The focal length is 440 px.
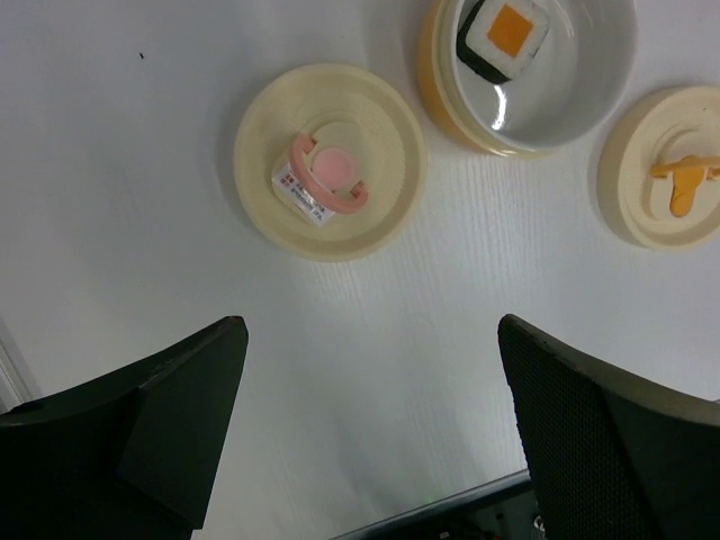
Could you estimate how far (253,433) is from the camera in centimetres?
31.0

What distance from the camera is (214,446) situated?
12.1 centimetres

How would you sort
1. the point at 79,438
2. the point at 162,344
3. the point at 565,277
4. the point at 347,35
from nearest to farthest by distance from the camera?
the point at 79,438
the point at 347,35
the point at 162,344
the point at 565,277

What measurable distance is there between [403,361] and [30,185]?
0.255 meters

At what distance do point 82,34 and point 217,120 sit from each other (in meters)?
0.078

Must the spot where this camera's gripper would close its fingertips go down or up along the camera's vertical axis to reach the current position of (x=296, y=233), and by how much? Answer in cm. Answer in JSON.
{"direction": "up", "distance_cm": 4.2}

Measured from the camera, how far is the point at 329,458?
32.8 cm

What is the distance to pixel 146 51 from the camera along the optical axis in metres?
0.237

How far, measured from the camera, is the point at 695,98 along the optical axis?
29.5 cm

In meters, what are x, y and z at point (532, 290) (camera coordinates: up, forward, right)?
(-0.015, 0.325, 0.124)

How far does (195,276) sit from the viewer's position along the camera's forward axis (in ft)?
0.899

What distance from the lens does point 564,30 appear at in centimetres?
26.6

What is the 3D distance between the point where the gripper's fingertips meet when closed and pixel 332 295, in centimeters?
14.7

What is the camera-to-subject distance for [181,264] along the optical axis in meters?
0.270

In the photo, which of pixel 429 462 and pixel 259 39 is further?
pixel 429 462

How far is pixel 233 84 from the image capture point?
0.250 meters

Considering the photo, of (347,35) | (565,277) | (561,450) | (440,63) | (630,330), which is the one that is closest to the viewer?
(561,450)

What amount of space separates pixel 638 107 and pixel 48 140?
369 mm

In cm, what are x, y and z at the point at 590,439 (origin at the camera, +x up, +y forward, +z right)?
(-3.4, 8.7, 4.5)

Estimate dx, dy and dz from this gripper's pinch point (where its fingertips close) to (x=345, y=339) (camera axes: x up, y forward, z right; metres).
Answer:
(-0.028, 0.156, -0.015)

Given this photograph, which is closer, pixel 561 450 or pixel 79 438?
pixel 79 438

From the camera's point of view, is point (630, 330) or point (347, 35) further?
point (630, 330)

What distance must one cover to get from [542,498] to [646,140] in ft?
0.919

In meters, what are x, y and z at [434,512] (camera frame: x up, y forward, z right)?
(-0.200, 0.361, 0.057)

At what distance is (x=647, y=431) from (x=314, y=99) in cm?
23.1

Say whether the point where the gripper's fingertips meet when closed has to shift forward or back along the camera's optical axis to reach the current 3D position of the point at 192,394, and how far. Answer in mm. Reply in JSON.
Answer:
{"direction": "back", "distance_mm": 42}

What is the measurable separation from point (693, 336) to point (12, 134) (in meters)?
0.505
